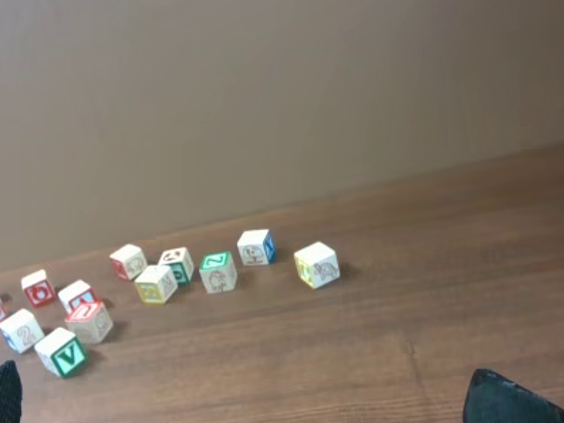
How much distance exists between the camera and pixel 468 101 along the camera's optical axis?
1.947ft

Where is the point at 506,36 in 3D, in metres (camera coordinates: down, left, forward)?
(-0.205, -0.261, 0.563)

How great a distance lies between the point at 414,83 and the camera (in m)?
0.580

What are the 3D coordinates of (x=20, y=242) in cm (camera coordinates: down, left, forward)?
(4.5, 38.6, 64.8)

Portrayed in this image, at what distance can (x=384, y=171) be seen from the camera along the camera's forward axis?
0.628 meters

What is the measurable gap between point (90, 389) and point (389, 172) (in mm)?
446

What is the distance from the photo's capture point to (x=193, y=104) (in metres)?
0.576

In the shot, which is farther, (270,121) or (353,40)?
(270,121)

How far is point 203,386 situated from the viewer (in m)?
0.357

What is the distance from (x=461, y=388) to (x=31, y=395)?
352 mm

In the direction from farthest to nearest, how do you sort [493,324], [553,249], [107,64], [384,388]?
[107,64]
[553,249]
[493,324]
[384,388]

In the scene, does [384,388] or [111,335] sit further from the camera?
[111,335]

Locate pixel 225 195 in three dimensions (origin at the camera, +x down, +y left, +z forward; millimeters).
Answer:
(-22, 79, 633)

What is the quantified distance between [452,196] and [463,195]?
0.012 metres

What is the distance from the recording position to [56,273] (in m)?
0.612

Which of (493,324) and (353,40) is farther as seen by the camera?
(353,40)

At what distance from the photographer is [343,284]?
44.3 cm

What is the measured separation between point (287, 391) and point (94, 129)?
0.423 m

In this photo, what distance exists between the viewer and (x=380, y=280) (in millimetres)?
437

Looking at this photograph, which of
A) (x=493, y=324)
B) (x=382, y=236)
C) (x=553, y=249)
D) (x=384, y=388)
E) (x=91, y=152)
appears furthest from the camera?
(x=91, y=152)

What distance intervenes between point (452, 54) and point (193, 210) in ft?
1.252

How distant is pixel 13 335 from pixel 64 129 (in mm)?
270

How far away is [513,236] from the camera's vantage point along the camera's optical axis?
0.454 m
